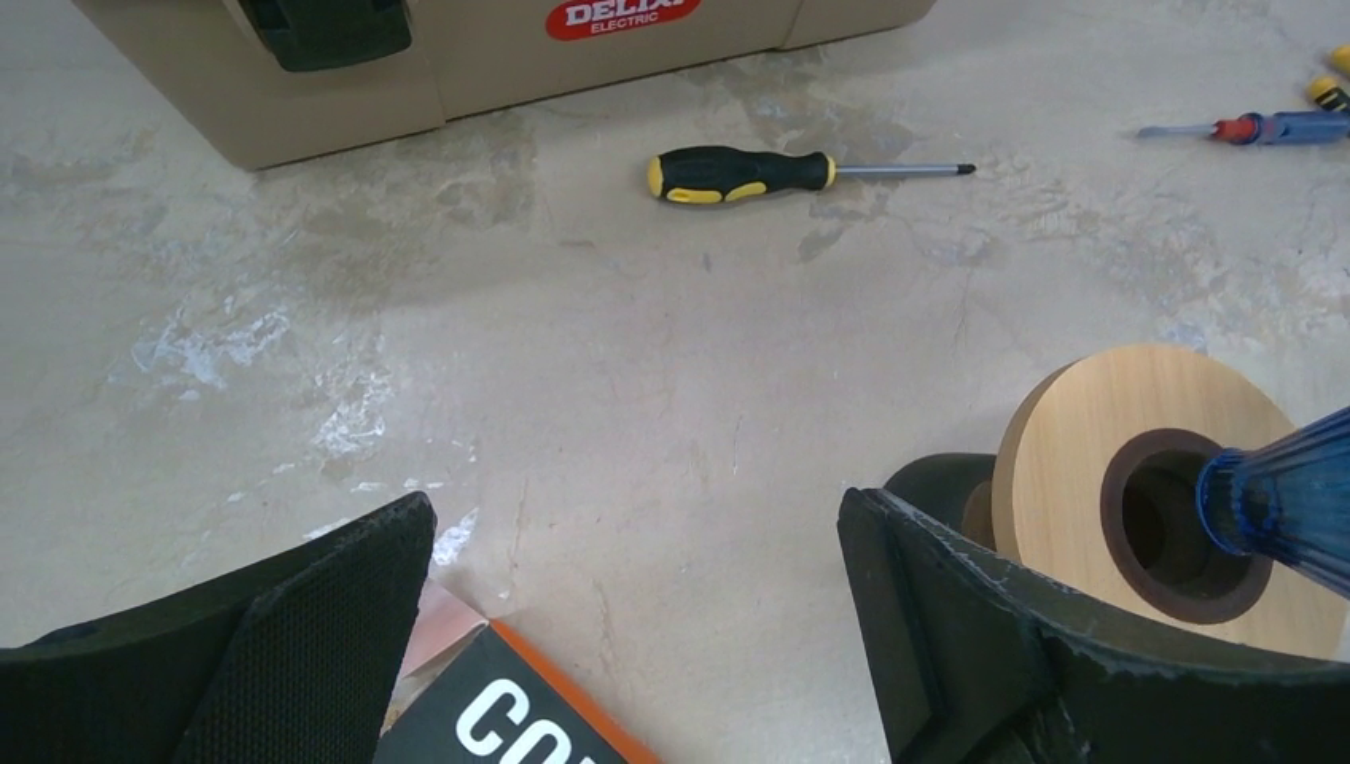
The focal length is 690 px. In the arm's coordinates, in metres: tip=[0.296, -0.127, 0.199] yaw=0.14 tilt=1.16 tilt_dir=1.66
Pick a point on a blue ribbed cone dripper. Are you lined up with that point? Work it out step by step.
Blue ribbed cone dripper: pixel (1272, 492)
Where the gripper would land if it went straight down: (612, 559)
Error right in the picture: about 0.159 m
Error up in the picture: about 0.006 m
Picture right, in the arm's axes = (cos(yaw), sin(yaw)) = (cos(0.14), sin(0.14)) = (0.990, 0.140)
Picture up, in the arm's axes = (-sin(yaw), cos(yaw)) = (-0.140, 0.990)
Move = error right * picture right + error up * picture up = 0.159 * (0.990, 0.140) + 0.006 * (-0.140, 0.990) = (0.157, 0.028) m
Target = tip + move = (0.296, -0.127) + (0.157, 0.028) = (0.453, -0.099) m
Length of the move = sqrt(0.157^2 + 0.028^2) = 0.159 m
Lined up (within 0.02 m)? 0.159 >= 0.02, so no
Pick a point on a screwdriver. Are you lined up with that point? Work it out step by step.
Screwdriver: pixel (701, 174)
Where the gripper would land if it went straight down: (612, 559)
Error right in the picture: about 0.037 m
Error up in the picture: about 0.193 m
Picture right, in the arm's axes = (cos(yaw), sin(yaw)) = (cos(0.14), sin(0.14)) = (0.990, 0.140)
Picture up, in the arm's axes = (-sin(yaw), cos(yaw)) = (-0.140, 0.990)
Move = error right * picture right + error up * picture up = 0.037 * (0.990, 0.140) + 0.193 * (-0.140, 0.990) = (0.010, 0.196) m
Target = tip + move = (0.296, -0.127) + (0.010, 0.196) = (0.306, 0.069) m
Length of the move = sqrt(0.010^2 + 0.196^2) = 0.196 m
Lined up (within 0.02 m)? 0.196 >= 0.02, so no
